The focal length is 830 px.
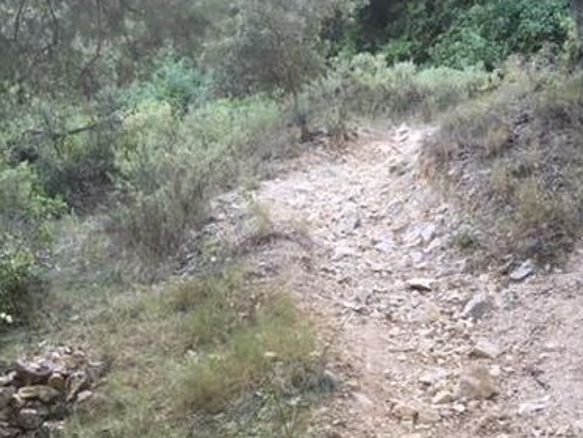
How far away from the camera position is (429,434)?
447cm

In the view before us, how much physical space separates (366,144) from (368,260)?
13.9 ft

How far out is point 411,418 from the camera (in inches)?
182

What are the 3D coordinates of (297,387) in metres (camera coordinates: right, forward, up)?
(0.03, 4.79, -0.96)

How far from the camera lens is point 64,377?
18.3 feet

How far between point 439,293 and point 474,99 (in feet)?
14.5

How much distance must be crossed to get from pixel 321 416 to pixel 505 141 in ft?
12.8

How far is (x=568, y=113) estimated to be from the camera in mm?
7329

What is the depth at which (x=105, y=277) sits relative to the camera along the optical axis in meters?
7.77

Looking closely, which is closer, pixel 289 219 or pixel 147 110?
pixel 289 219

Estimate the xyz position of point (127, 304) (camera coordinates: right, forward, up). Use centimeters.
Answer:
(-135, 679, -70)

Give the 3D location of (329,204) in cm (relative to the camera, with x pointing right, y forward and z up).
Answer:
(39, 875, 16)

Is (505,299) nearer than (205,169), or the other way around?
(505,299)

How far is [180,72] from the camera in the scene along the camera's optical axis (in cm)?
1708

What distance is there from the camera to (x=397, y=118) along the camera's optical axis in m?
12.3

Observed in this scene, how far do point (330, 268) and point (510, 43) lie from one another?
9837mm

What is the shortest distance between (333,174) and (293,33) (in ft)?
8.33

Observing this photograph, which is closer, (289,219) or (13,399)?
(13,399)

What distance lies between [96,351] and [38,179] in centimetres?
640

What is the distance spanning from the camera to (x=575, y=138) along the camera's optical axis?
695cm

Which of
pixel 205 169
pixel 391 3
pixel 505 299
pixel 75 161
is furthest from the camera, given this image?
pixel 391 3

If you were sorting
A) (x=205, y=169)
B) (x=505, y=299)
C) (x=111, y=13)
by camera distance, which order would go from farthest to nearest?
(x=205, y=169) > (x=111, y=13) > (x=505, y=299)

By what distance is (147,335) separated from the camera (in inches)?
240
